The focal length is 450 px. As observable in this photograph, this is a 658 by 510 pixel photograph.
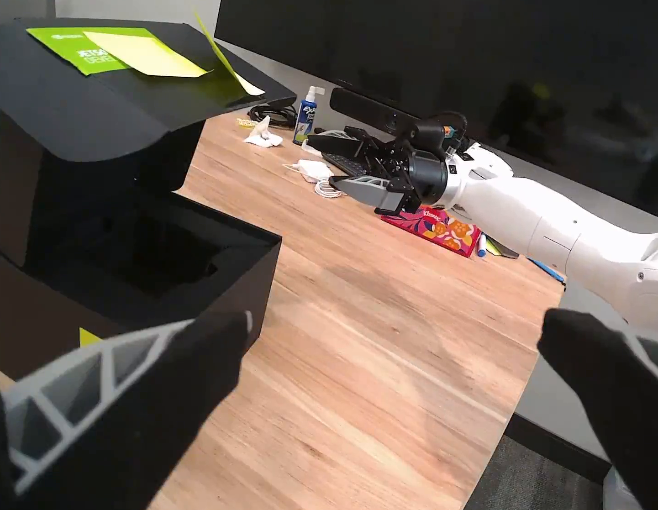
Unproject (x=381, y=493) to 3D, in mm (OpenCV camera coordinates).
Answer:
(50, 244, 454)

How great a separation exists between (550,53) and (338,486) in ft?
3.453

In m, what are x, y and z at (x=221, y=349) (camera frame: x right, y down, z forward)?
(-0.025, 0.022, 0.108)

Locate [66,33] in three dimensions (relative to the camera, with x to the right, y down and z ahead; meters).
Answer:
(-0.197, -0.157, 0.307)

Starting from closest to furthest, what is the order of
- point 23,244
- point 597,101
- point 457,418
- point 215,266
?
point 23,244
point 215,266
point 457,418
point 597,101

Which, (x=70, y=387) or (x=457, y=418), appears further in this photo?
(x=457, y=418)

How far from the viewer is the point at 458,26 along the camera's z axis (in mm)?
1093

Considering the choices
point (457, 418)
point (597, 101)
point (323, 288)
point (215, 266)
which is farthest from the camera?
point (597, 101)

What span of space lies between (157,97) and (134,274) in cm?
26.6

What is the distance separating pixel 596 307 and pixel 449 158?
97.0 cm

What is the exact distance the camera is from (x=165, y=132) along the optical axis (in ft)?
0.936

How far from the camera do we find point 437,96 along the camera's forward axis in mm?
1188

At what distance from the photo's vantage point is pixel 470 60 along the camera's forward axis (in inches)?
43.47

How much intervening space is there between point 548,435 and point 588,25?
4.265 feet

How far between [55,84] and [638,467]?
0.341m

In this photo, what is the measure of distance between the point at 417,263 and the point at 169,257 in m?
0.514

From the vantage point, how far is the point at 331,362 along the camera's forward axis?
603mm

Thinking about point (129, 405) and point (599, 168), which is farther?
point (599, 168)

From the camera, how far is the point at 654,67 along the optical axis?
853 mm

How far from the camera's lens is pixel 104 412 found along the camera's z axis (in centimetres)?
7.4

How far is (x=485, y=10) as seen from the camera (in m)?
1.039

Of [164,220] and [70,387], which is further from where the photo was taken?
[164,220]

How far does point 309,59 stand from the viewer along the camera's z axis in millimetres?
1392
